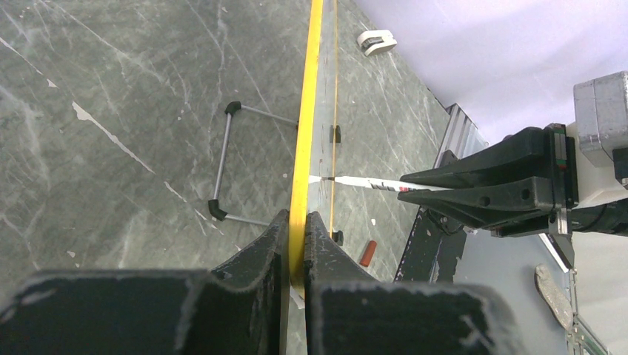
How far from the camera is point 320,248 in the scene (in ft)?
0.315

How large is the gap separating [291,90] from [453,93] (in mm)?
502

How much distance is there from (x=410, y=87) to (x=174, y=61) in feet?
1.659

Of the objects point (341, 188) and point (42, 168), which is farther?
point (341, 188)

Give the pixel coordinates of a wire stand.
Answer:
(223, 150)

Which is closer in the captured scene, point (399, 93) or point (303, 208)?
point (303, 208)

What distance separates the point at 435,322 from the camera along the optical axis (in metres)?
0.031

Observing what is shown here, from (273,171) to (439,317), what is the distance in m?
0.382

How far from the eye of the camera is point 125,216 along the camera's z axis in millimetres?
295

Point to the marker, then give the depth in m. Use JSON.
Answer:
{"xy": [366, 183], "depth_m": 0.298}

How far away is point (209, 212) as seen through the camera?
342 mm

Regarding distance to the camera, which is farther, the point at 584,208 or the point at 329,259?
the point at 584,208

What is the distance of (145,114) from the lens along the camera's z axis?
33.9 cm

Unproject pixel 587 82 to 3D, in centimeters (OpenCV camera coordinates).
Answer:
(15.2, -5.4, 17.5)

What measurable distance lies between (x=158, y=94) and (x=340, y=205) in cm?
27.0

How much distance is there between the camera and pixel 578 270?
1.008 metres

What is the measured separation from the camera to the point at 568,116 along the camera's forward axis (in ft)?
2.321

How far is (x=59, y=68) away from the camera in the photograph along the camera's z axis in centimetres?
30.6

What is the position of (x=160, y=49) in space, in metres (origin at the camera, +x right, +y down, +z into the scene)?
(-0.181, -0.154, 0.376)
